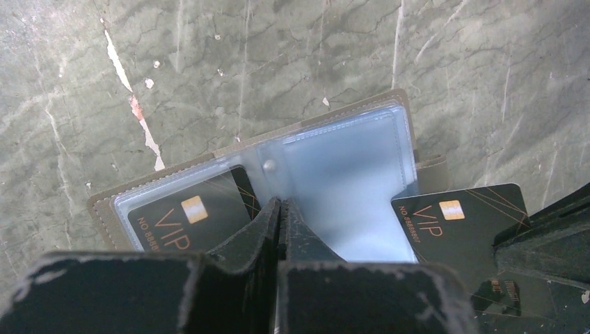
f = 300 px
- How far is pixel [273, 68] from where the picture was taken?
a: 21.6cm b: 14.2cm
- b: 14.2cm
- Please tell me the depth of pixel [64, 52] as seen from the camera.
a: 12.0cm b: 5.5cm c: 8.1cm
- a: 12.0cm
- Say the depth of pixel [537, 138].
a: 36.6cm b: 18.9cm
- b: 18.9cm
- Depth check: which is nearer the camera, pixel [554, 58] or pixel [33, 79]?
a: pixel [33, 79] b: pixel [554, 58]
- a: pixel [33, 79]
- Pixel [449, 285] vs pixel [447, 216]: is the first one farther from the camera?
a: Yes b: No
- b: No
